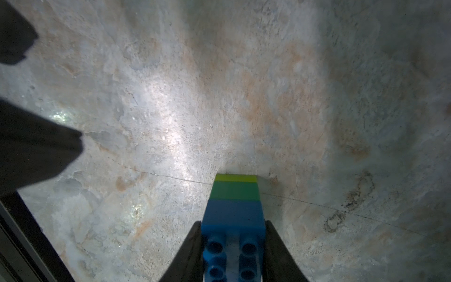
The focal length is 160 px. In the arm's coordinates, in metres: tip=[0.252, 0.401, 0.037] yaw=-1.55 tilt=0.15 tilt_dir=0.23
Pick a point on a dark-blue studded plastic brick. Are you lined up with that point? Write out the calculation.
Dark-blue studded plastic brick: pixel (232, 211)
Where the gripper would land: (230, 229)
Offset right in the picture ≈ 0.001 m
Offset up in the picture ≈ 0.012 m
Picture right, in the arm's axes = (cos(yaw), sin(yaw)) = (cos(-1.55), sin(-1.55)) = (0.021, -1.000)
Picture up, in the arm's axes = (-sin(yaw), cos(yaw)) = (1.000, 0.021)
Move = offset right * picture right + offset up * picture up = 0.001 * (0.021, -1.000) + 0.012 * (1.000, 0.021) = (0.012, -0.001) m
Target = tip + move = (0.252, 0.401) + (0.012, -0.001) = (0.264, 0.400) m
Length of the move = sqrt(0.012^2 + (-0.001)^2) = 0.012 m
Lined up (within 0.02 m)? 0.012 < 0.02, so yes
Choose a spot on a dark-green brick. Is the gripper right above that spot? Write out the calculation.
Dark-green brick: pixel (235, 192)
Where the gripper would land: (230, 229)
Offset right in the picture ≈ 0.003 m
Offset up in the picture ≈ 0.013 m
Picture right, in the arm's axes = (cos(yaw), sin(yaw)) = (cos(-1.55), sin(-1.55)) = (0.021, -1.000)
Picture up, in the arm's axes = (-sin(yaw), cos(yaw)) = (1.000, 0.021)
Move = offset right * picture right + offset up * picture up = 0.003 * (0.021, -1.000) + 0.013 * (1.000, 0.021) = (0.013, -0.003) m
Target = tip + move = (0.252, 0.401) + (0.013, -0.003) = (0.265, 0.398) m
Length of the move = sqrt(0.013^2 + (-0.003)^2) = 0.013 m
Lined up (within 0.02 m)? 0.013 < 0.02, so yes
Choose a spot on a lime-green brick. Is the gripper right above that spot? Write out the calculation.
Lime-green brick: pixel (235, 178)
Where the gripper would land: (230, 229)
Offset right in the picture ≈ 0.002 m
Offset up in the picture ≈ 0.016 m
Picture right, in the arm's axes = (cos(yaw), sin(yaw)) = (cos(-1.55), sin(-1.55)) = (0.021, -1.000)
Picture up, in the arm's axes = (-sin(yaw), cos(yaw)) = (1.000, 0.021)
Move = offset right * picture right + offset up * picture up = 0.002 * (0.021, -1.000) + 0.016 * (1.000, 0.021) = (0.016, -0.002) m
Target = tip + move = (0.252, 0.401) + (0.016, -0.002) = (0.268, 0.399) m
Length of the move = sqrt(0.016^2 + (-0.002)^2) = 0.016 m
Lined up (within 0.02 m)? 0.016 < 0.02, so yes
